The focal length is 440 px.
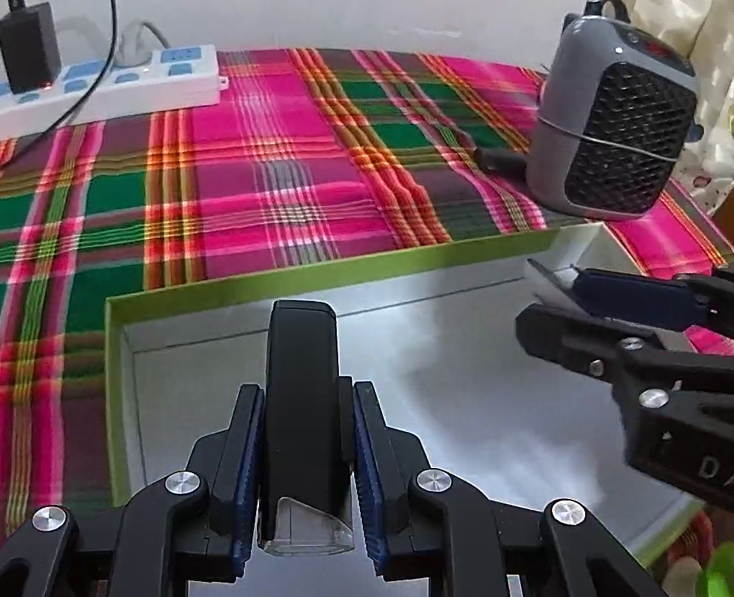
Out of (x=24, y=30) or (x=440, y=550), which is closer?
(x=440, y=550)

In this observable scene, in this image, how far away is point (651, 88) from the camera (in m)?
0.201

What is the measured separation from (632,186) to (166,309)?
283 millimetres

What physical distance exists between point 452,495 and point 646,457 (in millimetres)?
47

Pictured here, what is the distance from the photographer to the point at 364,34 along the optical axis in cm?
45.6

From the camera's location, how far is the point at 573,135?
0.227m

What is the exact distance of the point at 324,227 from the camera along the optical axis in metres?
0.227

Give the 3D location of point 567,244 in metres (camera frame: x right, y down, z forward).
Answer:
(0.108, -0.028, 0.219)

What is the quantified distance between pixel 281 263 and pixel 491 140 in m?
0.217

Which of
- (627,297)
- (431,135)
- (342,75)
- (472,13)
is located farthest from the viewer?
(472,13)

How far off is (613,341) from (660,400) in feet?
0.129

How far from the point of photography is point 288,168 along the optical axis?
255 mm

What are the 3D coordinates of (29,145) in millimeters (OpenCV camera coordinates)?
(-234, -108, 231)

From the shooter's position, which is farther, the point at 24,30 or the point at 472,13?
the point at 472,13

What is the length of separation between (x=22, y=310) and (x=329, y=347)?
15.4cm

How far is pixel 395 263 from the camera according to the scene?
17.9cm

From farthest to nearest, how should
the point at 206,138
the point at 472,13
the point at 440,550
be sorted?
the point at 472,13 > the point at 206,138 > the point at 440,550

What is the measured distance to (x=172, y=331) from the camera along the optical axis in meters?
0.159

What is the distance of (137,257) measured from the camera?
0.192m

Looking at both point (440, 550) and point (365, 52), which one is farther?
point (365, 52)

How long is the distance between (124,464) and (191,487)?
0.056 m

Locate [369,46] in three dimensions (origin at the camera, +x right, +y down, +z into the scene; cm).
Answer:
(1.1, -29.9, 47.0)

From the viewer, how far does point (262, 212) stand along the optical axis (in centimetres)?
22.5
